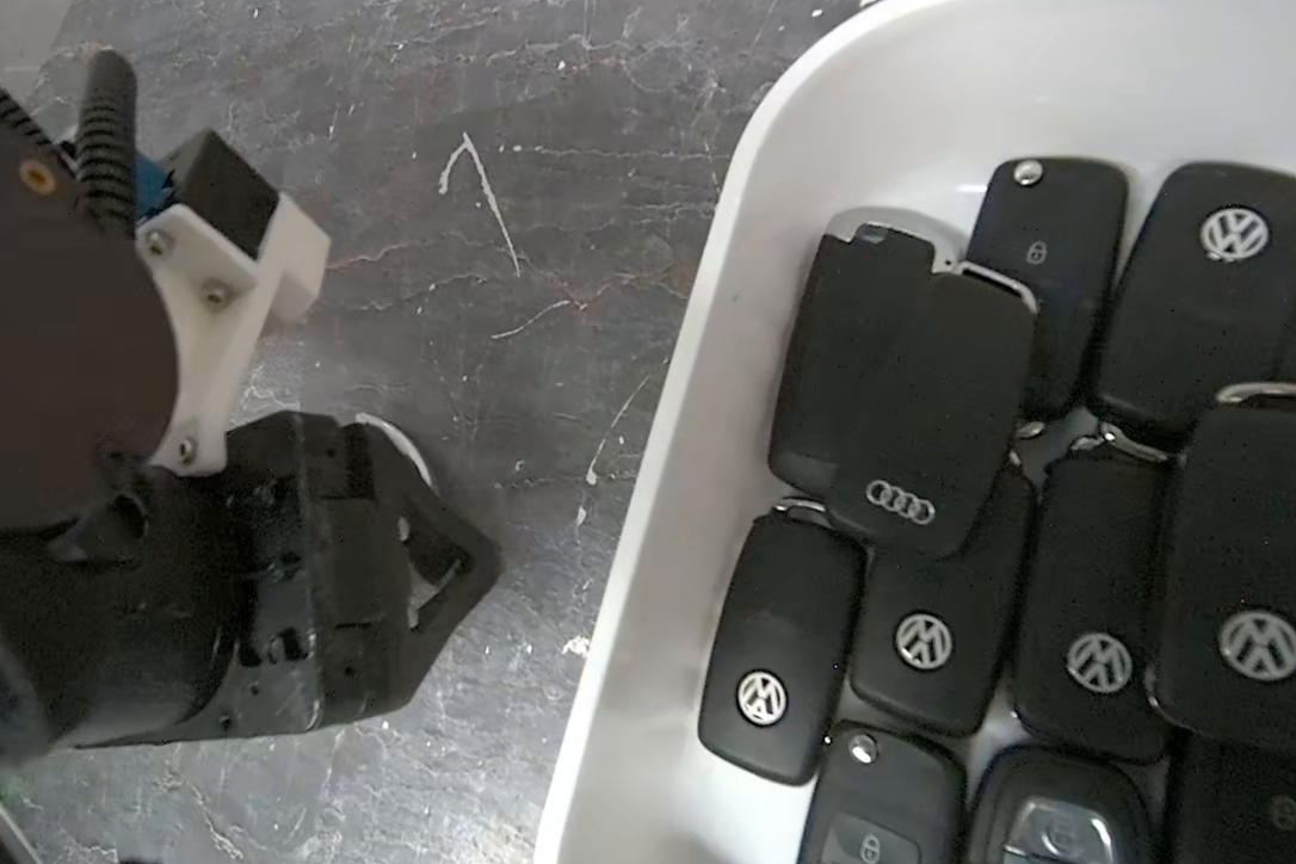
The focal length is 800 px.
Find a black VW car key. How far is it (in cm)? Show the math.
Pixel: (782, 636)
Edges: (719, 621), (844, 656)
Span in pixels = √((844 - 719)² + (656 - 621)²) = 130 px
True span ≈ 3.2 cm
Depth = focal length · true span / span in pixels = 800 · 3.2 / 130 = 19.7 cm
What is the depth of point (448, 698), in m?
0.273
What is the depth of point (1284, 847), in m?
0.160
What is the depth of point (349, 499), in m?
0.188
